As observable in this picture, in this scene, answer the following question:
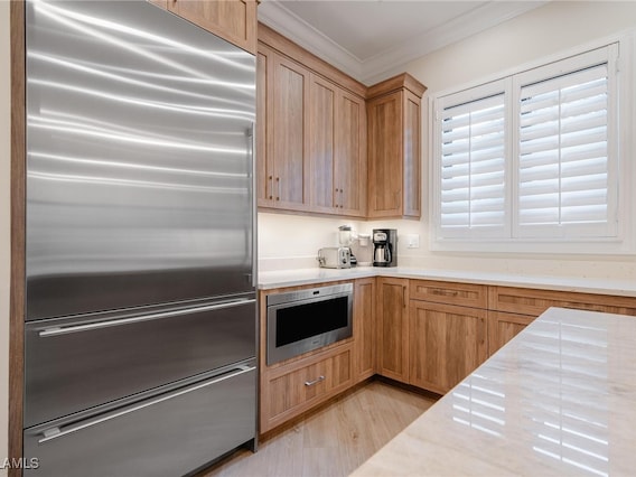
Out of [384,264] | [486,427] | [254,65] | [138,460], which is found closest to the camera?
[486,427]

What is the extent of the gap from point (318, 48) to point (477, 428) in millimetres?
3312

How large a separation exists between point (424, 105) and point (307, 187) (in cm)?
147

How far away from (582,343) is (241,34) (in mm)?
2030

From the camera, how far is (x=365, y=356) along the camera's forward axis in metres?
2.63

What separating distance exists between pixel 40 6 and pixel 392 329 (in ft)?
8.74

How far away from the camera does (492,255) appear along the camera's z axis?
8.72 feet

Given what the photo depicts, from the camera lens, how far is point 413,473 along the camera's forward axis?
1.12 ft

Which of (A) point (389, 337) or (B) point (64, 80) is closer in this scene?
(B) point (64, 80)

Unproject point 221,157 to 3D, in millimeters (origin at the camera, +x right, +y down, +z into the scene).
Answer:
(-492, -413, 1677)

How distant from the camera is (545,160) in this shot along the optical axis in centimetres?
238

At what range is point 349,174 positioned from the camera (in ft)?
9.59

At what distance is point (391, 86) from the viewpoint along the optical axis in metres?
2.91

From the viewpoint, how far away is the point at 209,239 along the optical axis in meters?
1.63

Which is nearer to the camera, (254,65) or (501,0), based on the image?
(254,65)

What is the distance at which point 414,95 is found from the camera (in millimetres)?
3001

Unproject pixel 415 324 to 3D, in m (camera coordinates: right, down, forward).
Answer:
(0.75, 0.65, 2.51)

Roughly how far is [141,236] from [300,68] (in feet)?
5.80

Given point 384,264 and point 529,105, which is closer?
point 529,105

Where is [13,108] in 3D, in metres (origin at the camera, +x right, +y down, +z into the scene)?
(-1.04, -0.45, 1.14)

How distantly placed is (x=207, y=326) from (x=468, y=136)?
2529 millimetres

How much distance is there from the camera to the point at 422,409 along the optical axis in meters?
2.33

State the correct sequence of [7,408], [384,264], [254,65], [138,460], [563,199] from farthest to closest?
[384,264], [563,199], [254,65], [138,460], [7,408]
